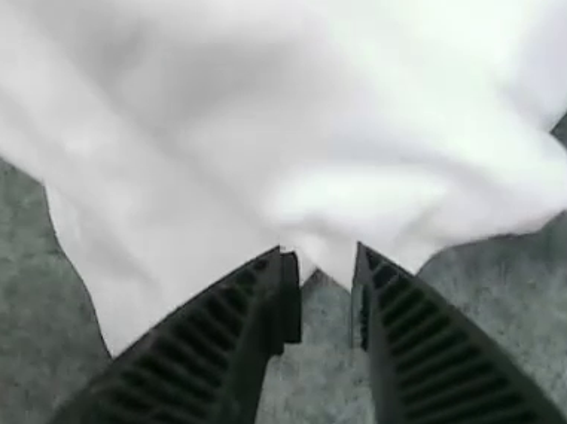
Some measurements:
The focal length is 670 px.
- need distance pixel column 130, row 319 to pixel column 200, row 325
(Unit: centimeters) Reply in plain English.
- Roughly 7 centimetres.
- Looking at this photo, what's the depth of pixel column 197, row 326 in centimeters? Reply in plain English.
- Roughly 11 centimetres.
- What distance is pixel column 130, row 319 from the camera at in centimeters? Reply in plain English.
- Roughly 17 centimetres.
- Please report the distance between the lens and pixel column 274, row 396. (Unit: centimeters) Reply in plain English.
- Approximately 18 centimetres.
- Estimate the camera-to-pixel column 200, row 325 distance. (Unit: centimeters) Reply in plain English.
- Looks like 11 centimetres.
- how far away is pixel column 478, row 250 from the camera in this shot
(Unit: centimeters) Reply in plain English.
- Somewhere near 16 centimetres.
